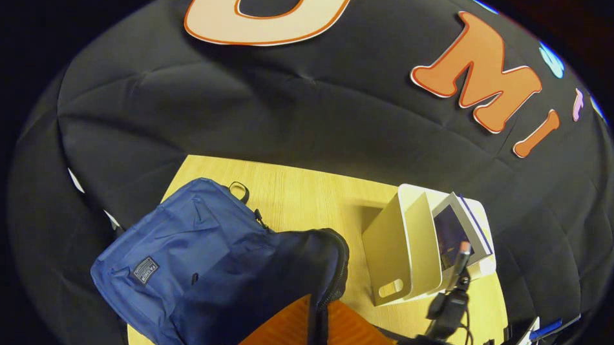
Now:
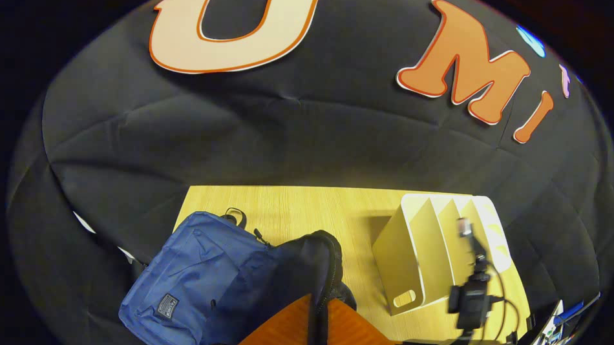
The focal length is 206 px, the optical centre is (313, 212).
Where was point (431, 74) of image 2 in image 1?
[444, 75]
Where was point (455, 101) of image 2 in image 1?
[463, 104]
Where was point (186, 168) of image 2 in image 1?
[189, 135]
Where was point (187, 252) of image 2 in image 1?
[181, 217]
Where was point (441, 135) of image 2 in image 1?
[443, 135]
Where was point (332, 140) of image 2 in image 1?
[338, 125]
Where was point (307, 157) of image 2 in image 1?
[311, 139]
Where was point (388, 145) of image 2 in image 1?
[391, 138]
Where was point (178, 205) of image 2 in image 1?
[172, 173]
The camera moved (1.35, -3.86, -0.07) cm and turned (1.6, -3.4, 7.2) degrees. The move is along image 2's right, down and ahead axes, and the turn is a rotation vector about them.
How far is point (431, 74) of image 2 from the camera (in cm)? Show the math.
Same point in image 1: (444, 75)
Lens distortion: too large to triangulate
Estimated depth ≈ 25.4 cm
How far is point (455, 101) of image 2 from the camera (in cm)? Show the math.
Same point in image 1: (463, 104)
Lens distortion: too large to triangulate
Estimated depth ≈ 30.8 cm
